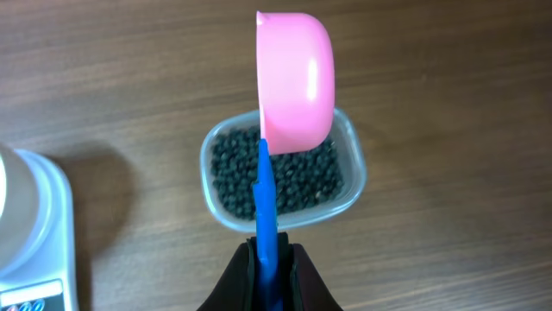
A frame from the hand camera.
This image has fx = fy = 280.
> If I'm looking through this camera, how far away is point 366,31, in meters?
0.402 m
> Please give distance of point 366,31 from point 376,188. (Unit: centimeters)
22.7 cm
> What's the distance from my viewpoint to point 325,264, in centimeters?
32.2 cm
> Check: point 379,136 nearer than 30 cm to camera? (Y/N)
N
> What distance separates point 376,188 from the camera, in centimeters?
34.4 cm
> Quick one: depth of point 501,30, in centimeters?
40.1 cm
